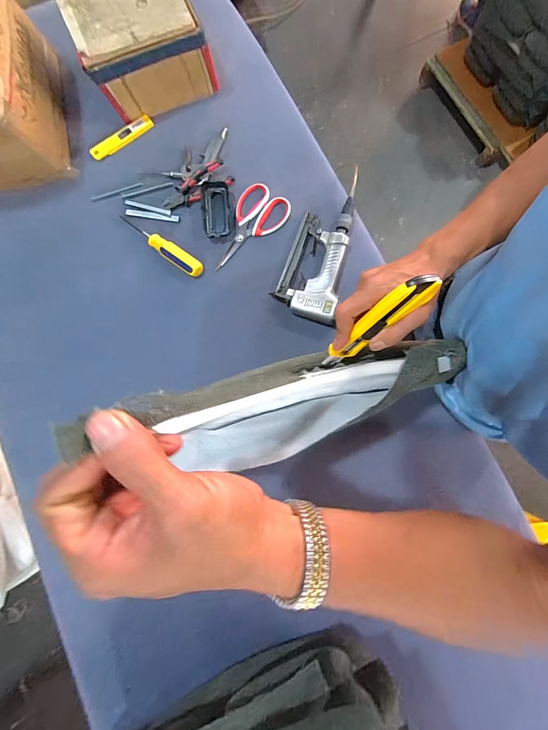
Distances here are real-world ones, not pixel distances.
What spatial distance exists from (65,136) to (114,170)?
0.113m

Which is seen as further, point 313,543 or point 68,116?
point 68,116

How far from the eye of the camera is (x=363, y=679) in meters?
0.431

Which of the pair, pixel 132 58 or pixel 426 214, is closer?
pixel 132 58

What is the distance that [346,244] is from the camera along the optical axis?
56.4 cm

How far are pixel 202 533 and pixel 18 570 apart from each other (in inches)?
46.59

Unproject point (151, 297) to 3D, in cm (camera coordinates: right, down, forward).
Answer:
(-21.8, -13.9, 62.8)

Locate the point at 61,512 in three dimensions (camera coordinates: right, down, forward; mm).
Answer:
(-93, 63, 174)

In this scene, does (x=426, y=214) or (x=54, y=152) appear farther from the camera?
(x=426, y=214)

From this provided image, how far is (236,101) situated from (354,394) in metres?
0.678

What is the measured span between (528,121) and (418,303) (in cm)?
148.5

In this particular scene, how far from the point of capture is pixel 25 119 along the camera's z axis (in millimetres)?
556

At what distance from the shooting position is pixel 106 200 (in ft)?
2.114

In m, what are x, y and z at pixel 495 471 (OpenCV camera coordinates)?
(0.400, 0.180, 0.549)

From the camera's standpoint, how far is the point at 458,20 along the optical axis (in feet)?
4.075

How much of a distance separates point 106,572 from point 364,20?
7.534 feet

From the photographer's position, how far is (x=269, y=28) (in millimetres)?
1364

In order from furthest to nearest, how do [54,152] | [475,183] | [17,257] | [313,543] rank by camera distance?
[475,183]
[17,257]
[54,152]
[313,543]

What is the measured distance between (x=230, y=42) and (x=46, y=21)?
38.7cm

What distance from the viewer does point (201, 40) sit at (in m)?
0.530

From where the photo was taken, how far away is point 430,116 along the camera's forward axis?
1.214 meters

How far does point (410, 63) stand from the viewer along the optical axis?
134.6 centimetres

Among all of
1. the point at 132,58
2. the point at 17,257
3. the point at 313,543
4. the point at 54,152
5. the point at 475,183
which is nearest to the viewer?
the point at 313,543
